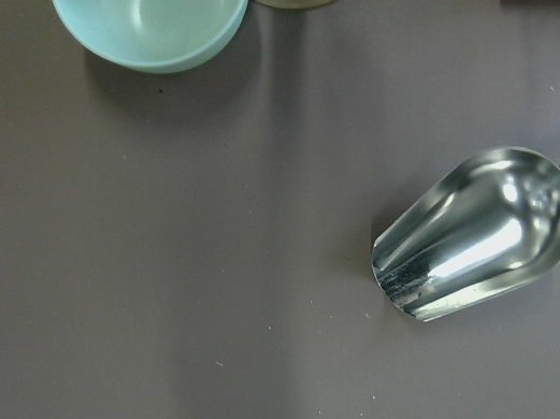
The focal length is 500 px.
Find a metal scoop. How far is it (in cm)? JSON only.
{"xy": [478, 230], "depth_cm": 35.4}
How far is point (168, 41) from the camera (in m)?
0.375
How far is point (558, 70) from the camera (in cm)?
37.9
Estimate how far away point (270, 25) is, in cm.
38.0
